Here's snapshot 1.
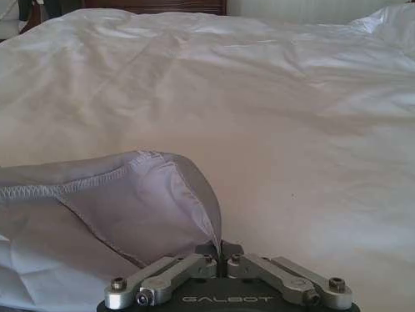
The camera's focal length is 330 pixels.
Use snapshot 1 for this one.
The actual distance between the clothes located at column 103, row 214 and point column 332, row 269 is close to 17.9 cm.
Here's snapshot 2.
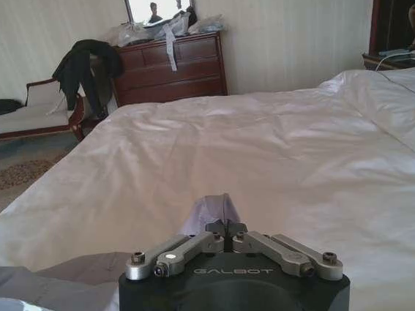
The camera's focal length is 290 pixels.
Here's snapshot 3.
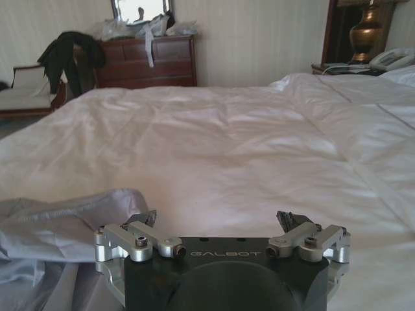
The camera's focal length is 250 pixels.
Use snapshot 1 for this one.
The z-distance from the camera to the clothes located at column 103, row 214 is 25.0 cm.
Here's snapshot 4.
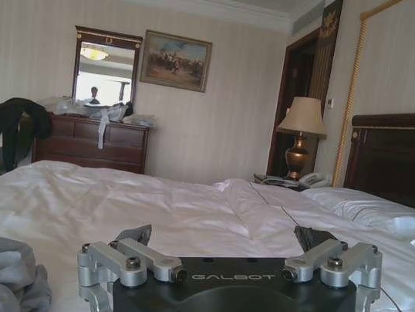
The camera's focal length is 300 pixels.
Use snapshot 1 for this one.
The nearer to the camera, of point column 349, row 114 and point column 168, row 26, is point column 349, row 114.
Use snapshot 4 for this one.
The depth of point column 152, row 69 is 368.9 cm.
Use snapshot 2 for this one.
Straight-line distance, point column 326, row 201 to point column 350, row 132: 39.0 cm.
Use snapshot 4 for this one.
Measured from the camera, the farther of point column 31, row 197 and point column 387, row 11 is point column 387, row 11.
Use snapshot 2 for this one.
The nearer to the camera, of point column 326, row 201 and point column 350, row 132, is point column 326, row 201.
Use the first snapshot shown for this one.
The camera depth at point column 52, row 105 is 47.0 cm.
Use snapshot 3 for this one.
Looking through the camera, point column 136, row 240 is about 13.3 cm away.
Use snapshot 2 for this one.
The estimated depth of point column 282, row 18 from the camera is 306.1 cm.
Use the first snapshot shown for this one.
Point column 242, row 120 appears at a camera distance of 44.6 cm.
